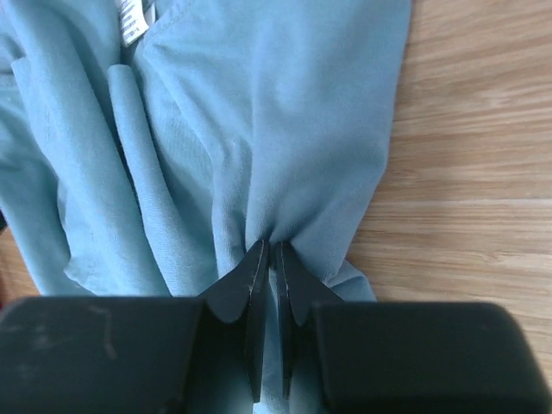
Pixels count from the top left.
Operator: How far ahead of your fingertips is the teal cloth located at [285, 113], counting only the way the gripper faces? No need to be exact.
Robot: ~2 cm
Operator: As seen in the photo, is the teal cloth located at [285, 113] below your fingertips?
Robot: No
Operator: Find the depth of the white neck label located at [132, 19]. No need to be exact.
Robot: ~15 cm
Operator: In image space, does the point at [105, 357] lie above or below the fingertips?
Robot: Below
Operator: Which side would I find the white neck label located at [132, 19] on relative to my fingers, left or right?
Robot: Left
